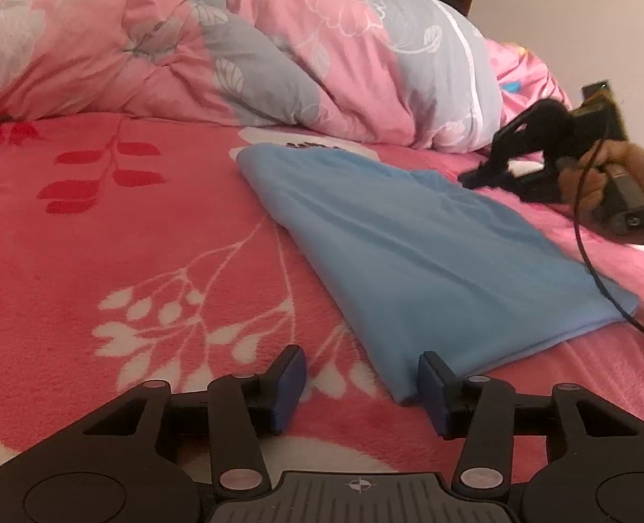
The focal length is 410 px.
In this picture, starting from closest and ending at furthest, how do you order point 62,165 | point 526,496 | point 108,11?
point 526,496
point 62,165
point 108,11

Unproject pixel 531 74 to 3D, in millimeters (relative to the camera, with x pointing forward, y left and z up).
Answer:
(676, -416, 384)

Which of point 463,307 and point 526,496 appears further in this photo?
point 463,307

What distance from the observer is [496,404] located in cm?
8.1

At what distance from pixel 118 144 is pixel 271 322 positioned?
1.014ft

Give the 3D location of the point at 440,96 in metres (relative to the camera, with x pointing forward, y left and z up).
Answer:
(0.565, -0.176, 0.254)

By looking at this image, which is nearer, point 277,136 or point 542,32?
point 277,136

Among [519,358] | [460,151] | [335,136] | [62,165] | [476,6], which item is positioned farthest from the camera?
[476,6]

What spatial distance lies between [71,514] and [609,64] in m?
1.78

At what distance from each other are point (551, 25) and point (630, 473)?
1.94m

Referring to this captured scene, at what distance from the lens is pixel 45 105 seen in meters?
0.34

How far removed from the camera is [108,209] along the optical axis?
0.23 meters

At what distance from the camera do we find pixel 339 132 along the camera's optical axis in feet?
1.82

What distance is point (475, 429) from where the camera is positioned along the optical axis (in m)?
0.07

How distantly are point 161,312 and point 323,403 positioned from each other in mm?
74

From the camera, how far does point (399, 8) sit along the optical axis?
1.645 feet

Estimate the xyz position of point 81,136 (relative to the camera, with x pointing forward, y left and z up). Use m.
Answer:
(0.363, 0.259, 0.132)

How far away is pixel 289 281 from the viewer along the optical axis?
0.20 m

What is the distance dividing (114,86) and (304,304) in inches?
15.56

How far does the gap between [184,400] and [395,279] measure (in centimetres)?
12.1

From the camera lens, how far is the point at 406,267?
0.648 feet

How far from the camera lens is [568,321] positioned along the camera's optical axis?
0.18 meters

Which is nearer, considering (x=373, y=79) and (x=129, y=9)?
(x=129, y=9)
